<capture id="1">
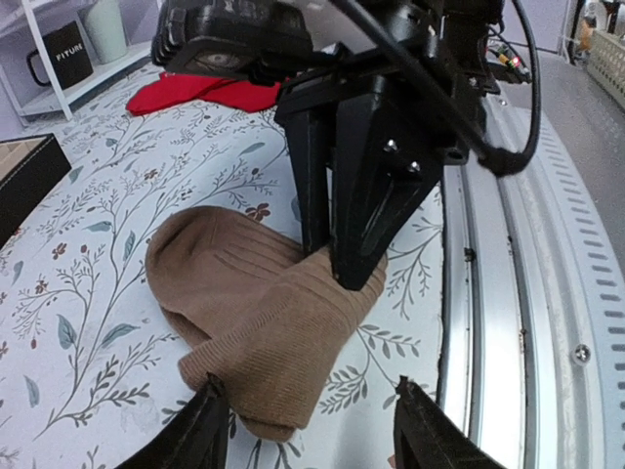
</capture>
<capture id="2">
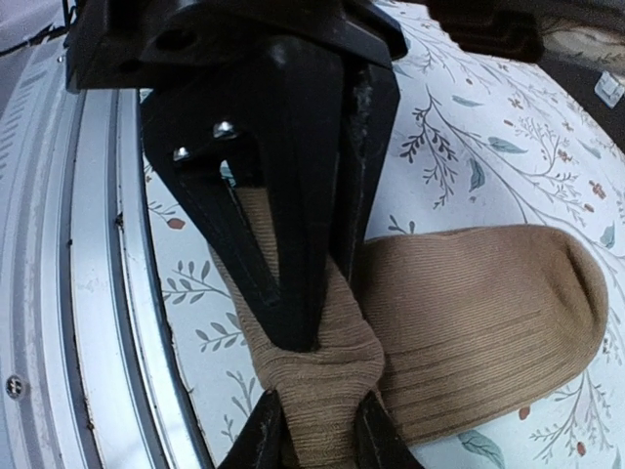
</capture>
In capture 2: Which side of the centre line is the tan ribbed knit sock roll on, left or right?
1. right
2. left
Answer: 1.
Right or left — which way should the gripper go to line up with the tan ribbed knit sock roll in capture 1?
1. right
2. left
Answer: 2.
